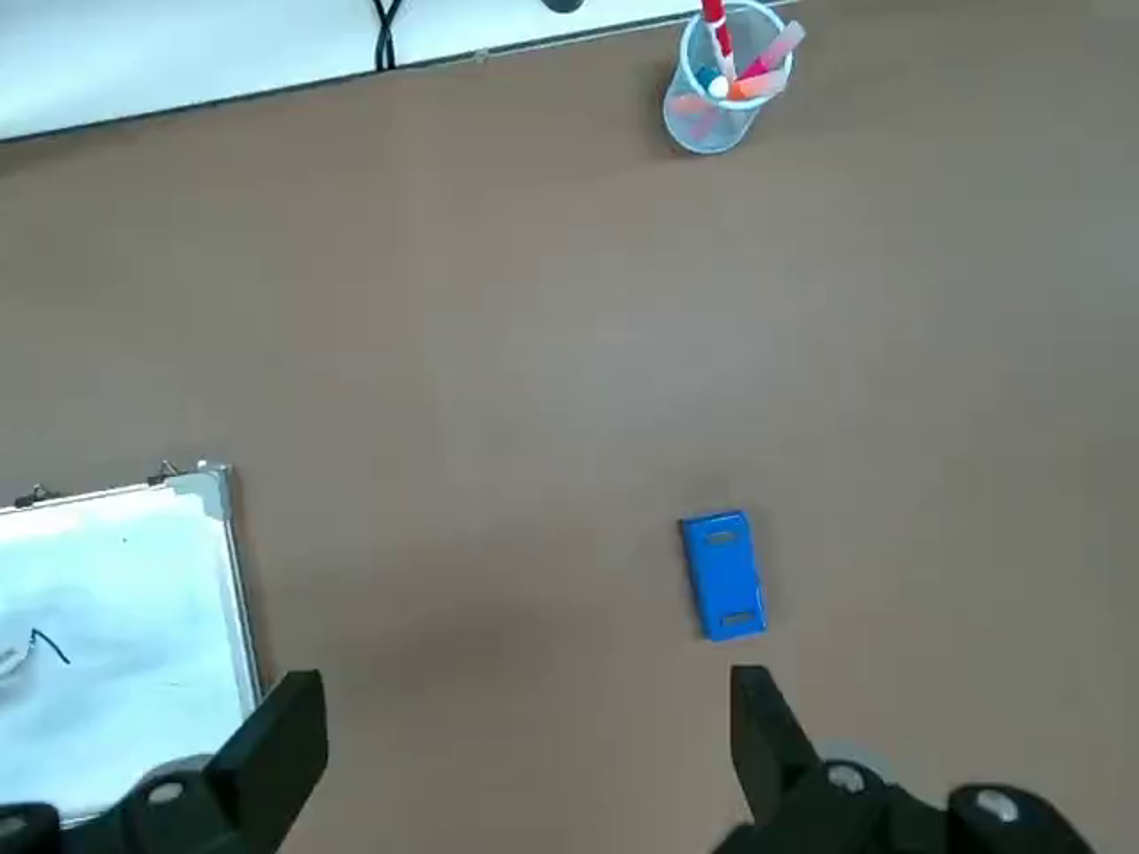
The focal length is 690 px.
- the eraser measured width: 6.2 cm
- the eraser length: 11.6 cm
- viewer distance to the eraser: 60.0 cm
